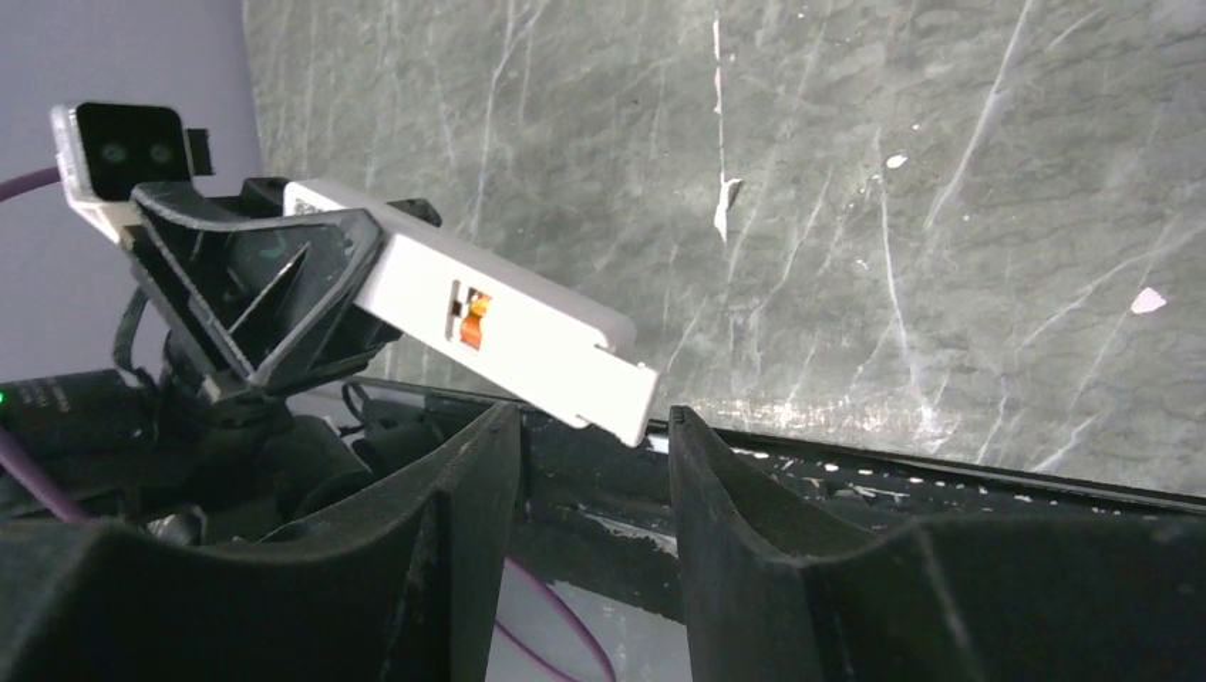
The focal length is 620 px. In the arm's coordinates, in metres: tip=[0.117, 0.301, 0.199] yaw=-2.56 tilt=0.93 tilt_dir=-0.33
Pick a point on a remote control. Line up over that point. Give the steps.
Remote control: pixel (484, 320)
Spot straight below the gripper: (856, 320)
Gap right in the picture: about -0.065 m
Gap up in the picture: about 0.014 m
Picture right, in the arm's axes = (cos(yaw), sin(yaw)) = (cos(-2.56), sin(-2.56)) = (-0.836, -0.549)
Picture up, in the arm's axes = (-sin(yaw), cos(yaw)) = (0.549, -0.836)
Move = gap right * picture right + gap up * picture up = -0.065 * (-0.836, -0.549) + 0.014 * (0.549, -0.836) = (0.062, 0.024) m
Target = tip + move = (0.117, 0.301) + (0.062, 0.024) = (0.179, 0.325) m
Length of the move = sqrt(0.062^2 + 0.024^2) = 0.066 m
Lined up already (within 0.02 m)? 0.066 >= 0.02, so no
